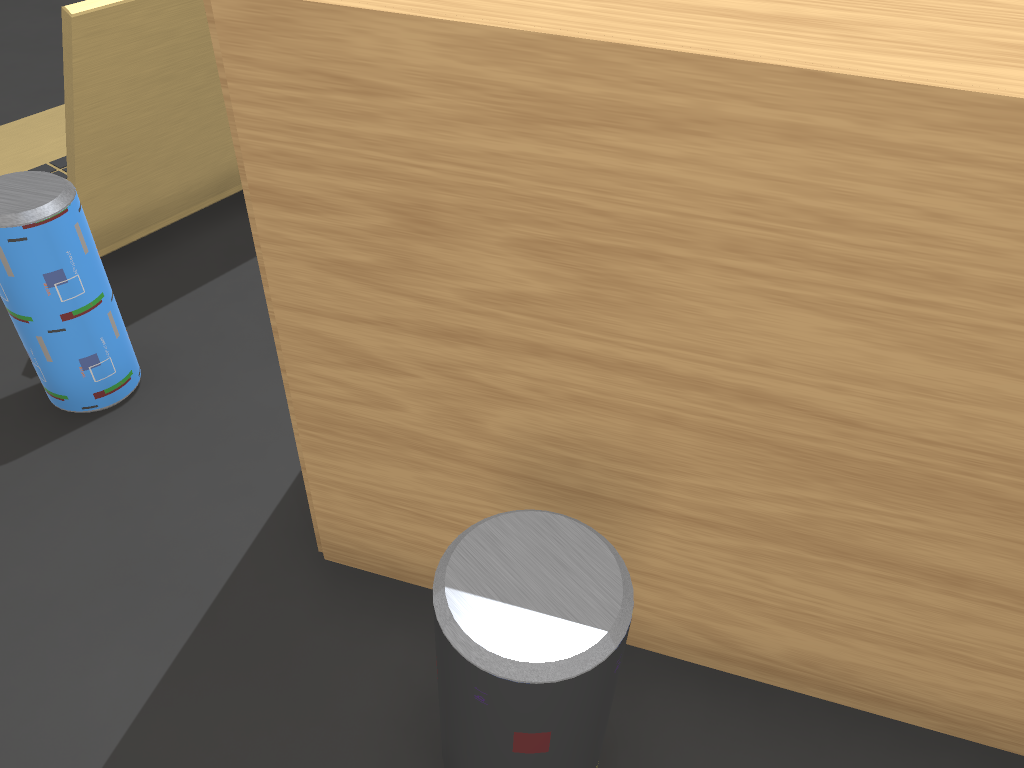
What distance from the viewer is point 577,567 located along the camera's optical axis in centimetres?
27.2

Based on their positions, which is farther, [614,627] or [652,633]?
[652,633]

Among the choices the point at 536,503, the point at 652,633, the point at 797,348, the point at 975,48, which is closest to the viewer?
the point at 975,48

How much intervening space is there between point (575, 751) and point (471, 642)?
0.070 metres

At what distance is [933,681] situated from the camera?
0.339 metres

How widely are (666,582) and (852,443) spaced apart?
0.110 meters

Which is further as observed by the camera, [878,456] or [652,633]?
[652,633]

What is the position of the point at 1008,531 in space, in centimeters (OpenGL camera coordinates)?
(16.7, -5.0, -27.7)

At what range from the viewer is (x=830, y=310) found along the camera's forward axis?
0.800 feet

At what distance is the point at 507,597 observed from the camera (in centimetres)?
26.3

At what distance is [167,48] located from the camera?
49.4 centimetres

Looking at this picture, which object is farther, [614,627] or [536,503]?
[536,503]

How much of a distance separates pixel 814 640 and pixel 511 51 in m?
0.265

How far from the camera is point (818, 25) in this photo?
22.7 cm

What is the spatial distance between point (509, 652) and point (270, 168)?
17.2 centimetres

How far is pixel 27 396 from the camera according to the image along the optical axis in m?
0.500

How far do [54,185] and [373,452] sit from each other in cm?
23.2

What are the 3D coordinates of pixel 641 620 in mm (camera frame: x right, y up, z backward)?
(59, -107, -372)

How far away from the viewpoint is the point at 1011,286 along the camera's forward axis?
0.223m

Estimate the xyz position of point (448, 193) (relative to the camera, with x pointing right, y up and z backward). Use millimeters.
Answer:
(-20, 59, -257)

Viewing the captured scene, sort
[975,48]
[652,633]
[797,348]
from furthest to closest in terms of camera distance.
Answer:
[652,633] > [797,348] > [975,48]

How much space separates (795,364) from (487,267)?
0.339ft

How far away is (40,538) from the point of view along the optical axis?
0.422 m
